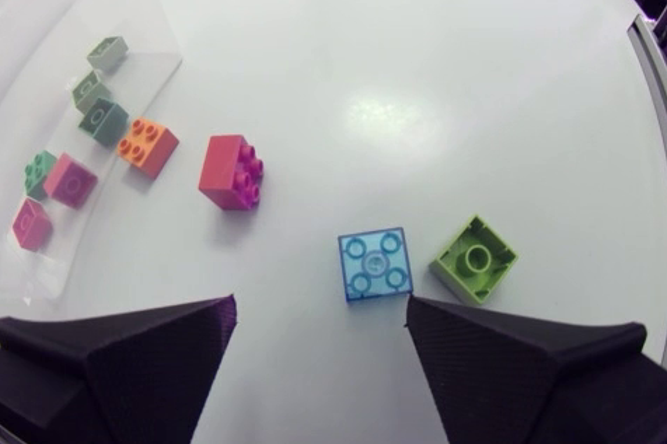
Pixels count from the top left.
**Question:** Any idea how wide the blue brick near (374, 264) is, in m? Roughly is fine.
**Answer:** 0.03 metres

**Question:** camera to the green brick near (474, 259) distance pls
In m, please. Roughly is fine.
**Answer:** 0.14 metres

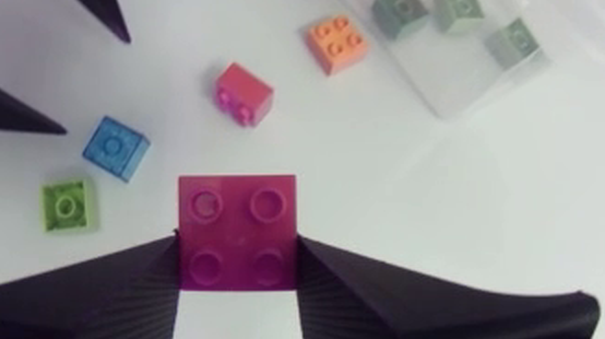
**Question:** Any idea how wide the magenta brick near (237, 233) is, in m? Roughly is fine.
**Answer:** 0.03 metres

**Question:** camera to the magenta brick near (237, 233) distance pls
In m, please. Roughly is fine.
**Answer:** 0.10 metres

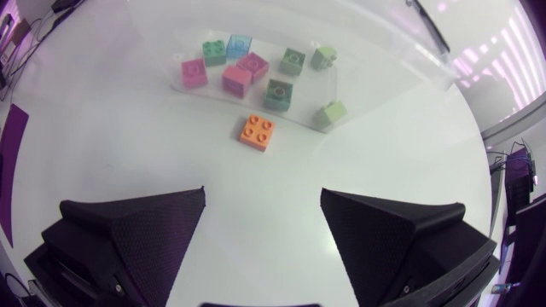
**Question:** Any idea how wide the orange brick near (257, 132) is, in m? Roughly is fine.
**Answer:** 0.03 metres

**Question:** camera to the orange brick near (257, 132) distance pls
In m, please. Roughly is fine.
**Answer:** 0.22 metres

